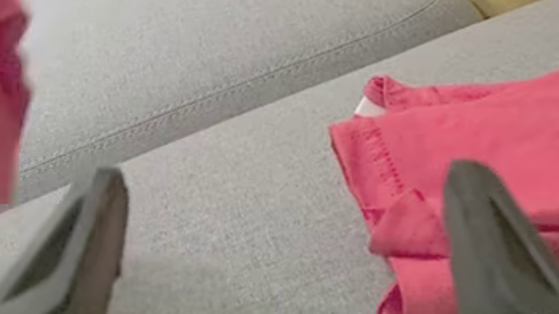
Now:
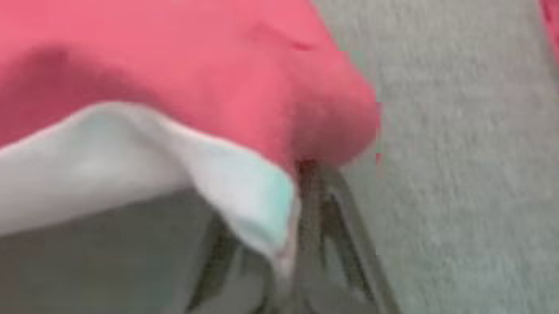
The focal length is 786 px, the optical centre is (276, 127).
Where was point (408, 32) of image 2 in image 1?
[285, 255]
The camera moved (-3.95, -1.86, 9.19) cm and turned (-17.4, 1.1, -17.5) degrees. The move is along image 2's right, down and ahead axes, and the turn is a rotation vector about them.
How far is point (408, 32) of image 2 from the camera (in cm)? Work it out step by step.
Same point in image 1: (285, 255)
Lens distortion: small
With the camera's turn undone = (285, 255) rotated by (17.4, -1.1, 17.5) degrees = (268, 13)
Shift in x = 268 − 408 = -140 px
Pixels from centre = 268 − 276 = -8 px
Depth = (focal length × move right − pixels from centre × move ahead) / shift = (786 × (-3.95) − (-8) × 9.19) / (-140) = (-3104.7 − (-73.52)) / (-140) = -3031.18 / (-140) = 21.7 cm
